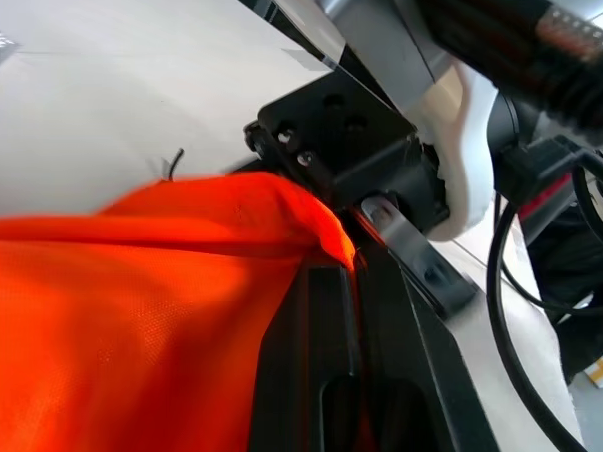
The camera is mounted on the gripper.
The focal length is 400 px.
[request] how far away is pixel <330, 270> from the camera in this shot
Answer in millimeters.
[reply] 76 millimeters
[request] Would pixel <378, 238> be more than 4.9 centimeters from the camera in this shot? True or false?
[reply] True
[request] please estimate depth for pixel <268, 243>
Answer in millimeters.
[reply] 103 millimeters
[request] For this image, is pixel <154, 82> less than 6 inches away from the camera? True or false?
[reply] False
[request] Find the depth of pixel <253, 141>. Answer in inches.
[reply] 4.8 inches
